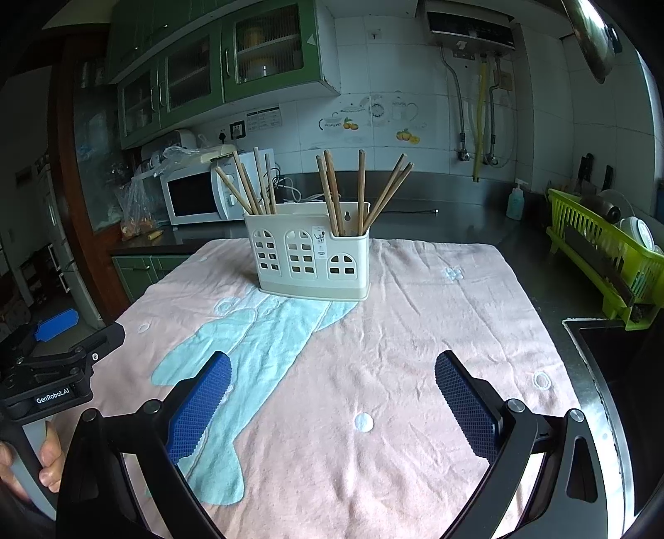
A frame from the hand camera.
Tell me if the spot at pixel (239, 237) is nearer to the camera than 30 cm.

No.

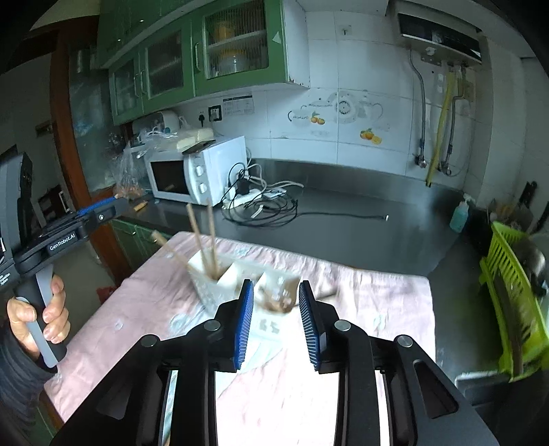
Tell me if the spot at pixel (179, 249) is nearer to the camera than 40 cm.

No.

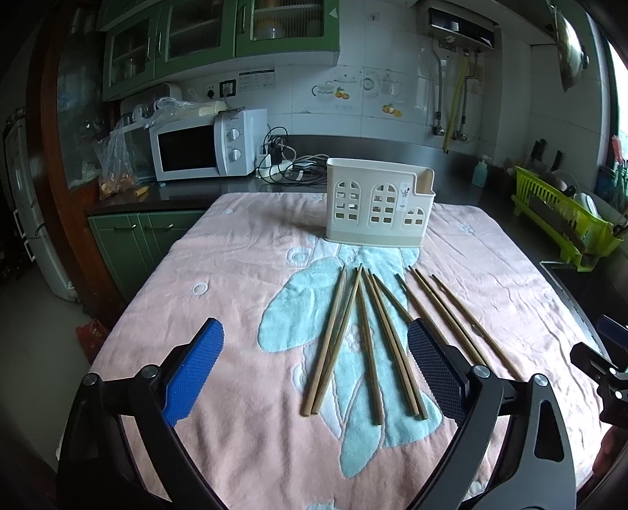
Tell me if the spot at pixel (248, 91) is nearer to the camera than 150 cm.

Yes.

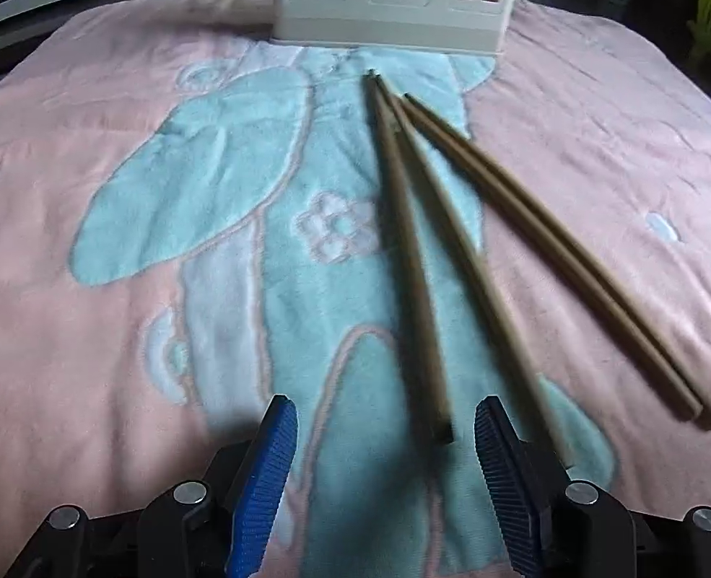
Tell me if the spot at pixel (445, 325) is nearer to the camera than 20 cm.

Yes.

